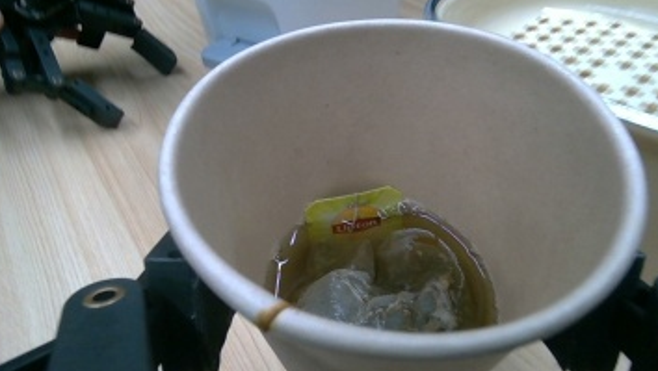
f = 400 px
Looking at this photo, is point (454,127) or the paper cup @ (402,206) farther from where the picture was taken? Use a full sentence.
Between point (454,127) and the paper cup @ (402,206), the greater distance from the camera belongs to the paper cup @ (402,206).
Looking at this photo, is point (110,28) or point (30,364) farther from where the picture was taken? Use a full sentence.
Between point (110,28) and point (30,364), the greater distance from the camera belongs to point (110,28).
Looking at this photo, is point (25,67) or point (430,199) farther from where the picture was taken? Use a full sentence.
Between point (25,67) and point (430,199), the greater distance from the camera belongs to point (25,67).
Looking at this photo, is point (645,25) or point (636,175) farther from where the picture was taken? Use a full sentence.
Between point (645,25) and point (636,175), the greater distance from the camera belongs to point (645,25).
